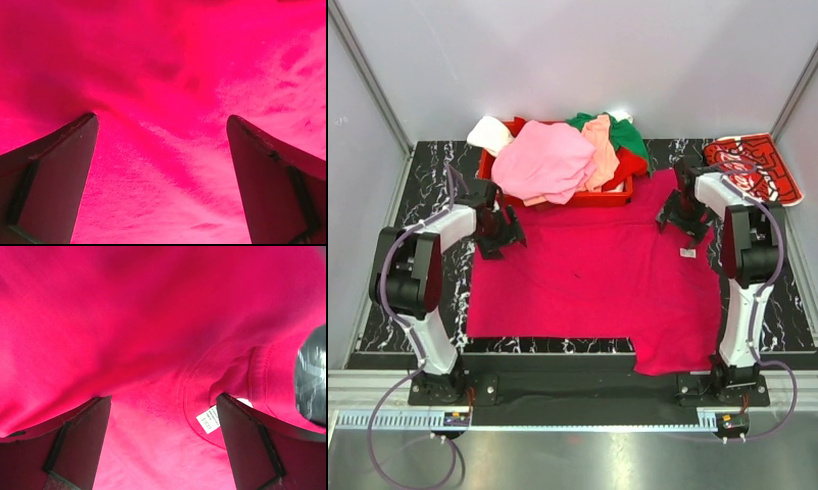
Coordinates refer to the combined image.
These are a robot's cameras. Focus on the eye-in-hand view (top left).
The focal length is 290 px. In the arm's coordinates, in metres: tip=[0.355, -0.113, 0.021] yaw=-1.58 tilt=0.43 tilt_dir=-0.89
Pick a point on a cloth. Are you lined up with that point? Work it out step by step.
Cloth: pixel (162, 119)
Spot straight below the gripper: (152, 108)
Gap right in the picture ≈ 0.006 m
Gap up in the picture ≈ -0.009 m
Picture right, in the arm's axes = (cos(yaw), sin(yaw)) = (cos(-1.58), sin(-1.58)) = (-0.009, -1.000)
Picture up, in the arm's axes = (-sin(yaw), cos(yaw)) = (1.000, -0.009)
Move = gap right × picture right + gap up × picture up = 0.006 × (-0.009, -1.000) + (-0.009) × (1.000, -0.009) = (-0.009, -0.006) m
New position = tip + move = (0.355, -0.113) + (-0.009, -0.006) = (0.346, -0.119) m
Distance to move = √((-0.009)² + (-0.006)²) = 0.011 m
Lined up (within 0.02 m)? 0.011 < 0.02, so yes
